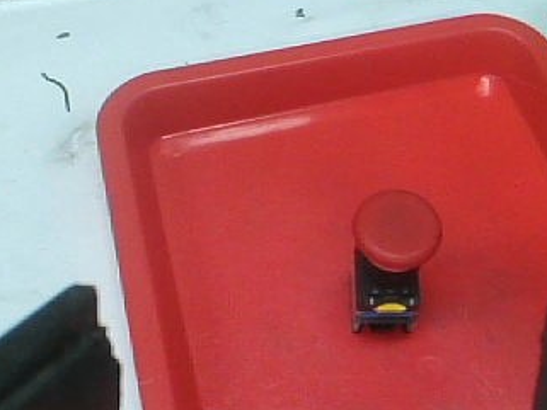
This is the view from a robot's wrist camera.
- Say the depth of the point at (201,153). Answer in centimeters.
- 47.2 centimeters
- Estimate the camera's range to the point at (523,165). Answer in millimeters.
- 462 millimeters
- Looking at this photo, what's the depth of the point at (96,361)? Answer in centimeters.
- 10.4 centimeters
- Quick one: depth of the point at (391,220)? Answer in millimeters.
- 355 millimeters
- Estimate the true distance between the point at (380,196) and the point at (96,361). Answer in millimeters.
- 268 millimeters
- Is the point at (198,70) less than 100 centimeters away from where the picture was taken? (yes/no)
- yes
